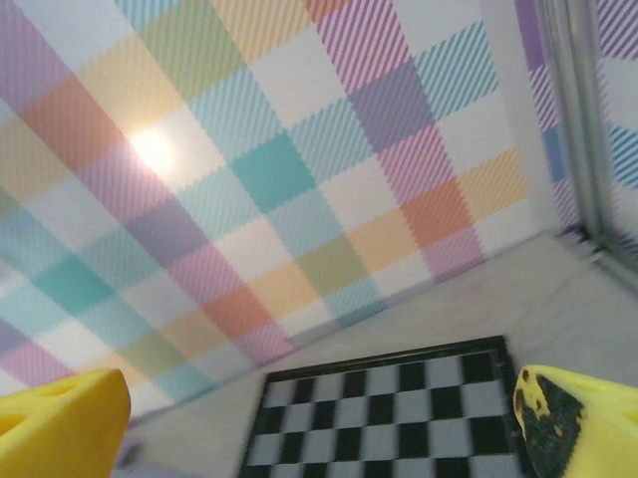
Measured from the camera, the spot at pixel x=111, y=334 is 64 cm away.
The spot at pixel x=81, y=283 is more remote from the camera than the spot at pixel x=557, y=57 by 11 cm.
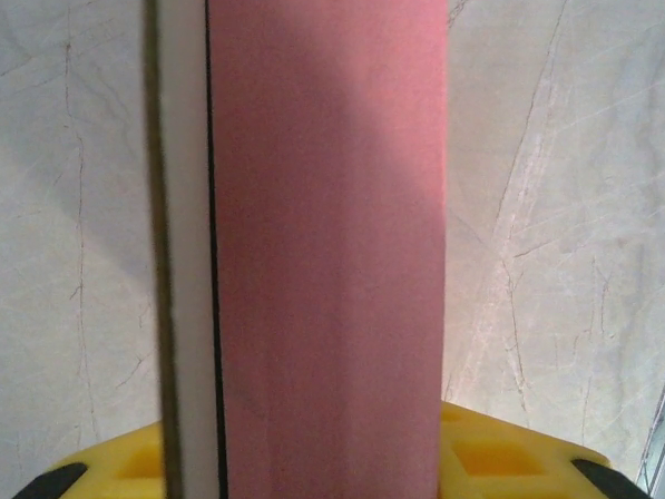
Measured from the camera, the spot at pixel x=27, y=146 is 17 cm away.
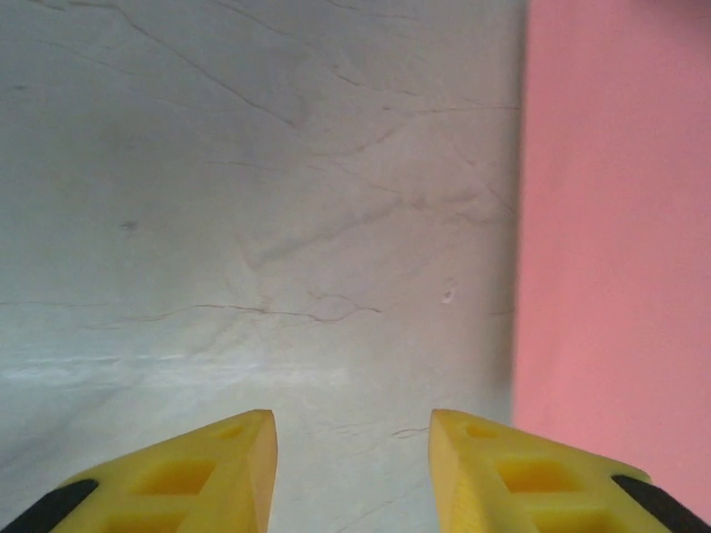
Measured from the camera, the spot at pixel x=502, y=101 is 19 cm away.
